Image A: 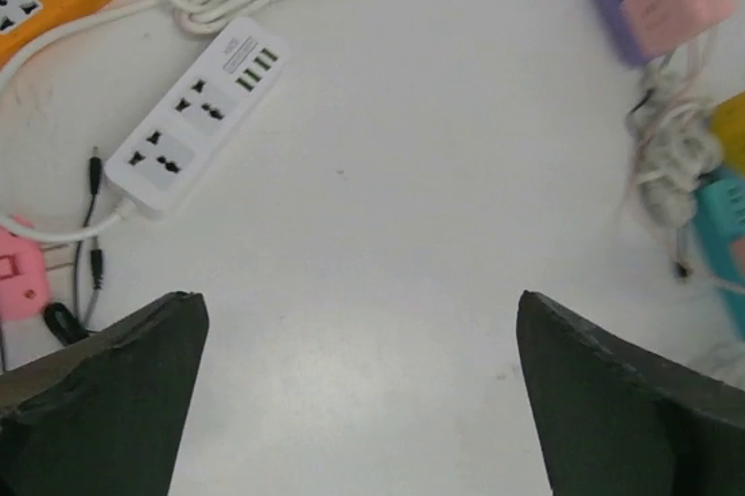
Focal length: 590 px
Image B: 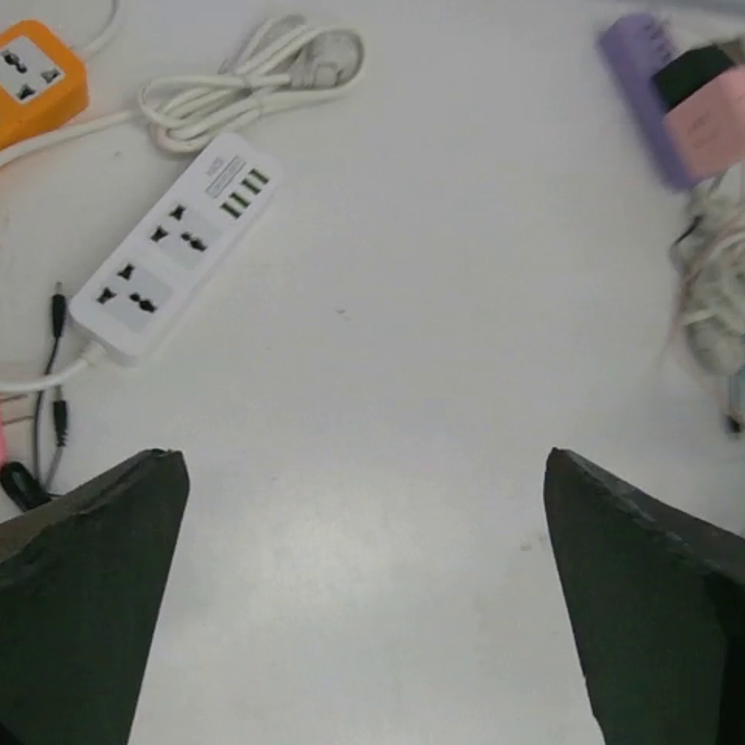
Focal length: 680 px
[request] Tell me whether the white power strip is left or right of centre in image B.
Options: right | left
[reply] left
